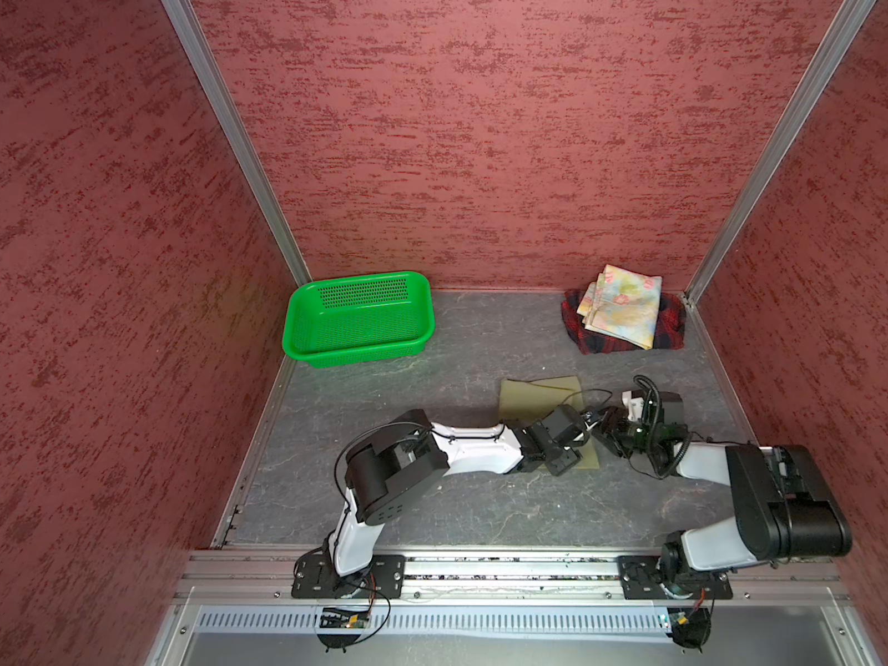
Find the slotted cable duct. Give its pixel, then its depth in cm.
(654, 620), 71.8 cm
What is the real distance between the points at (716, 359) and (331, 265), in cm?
115.9
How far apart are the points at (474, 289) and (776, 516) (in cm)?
95.4
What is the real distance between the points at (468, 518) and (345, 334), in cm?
59.4
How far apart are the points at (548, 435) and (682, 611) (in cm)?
42.5
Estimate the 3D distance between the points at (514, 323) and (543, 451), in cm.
52.1
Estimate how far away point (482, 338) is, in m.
1.13
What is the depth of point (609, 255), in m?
1.17
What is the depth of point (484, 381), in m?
1.04
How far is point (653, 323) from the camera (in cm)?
106.8
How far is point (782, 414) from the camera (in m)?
0.91
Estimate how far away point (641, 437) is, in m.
0.81
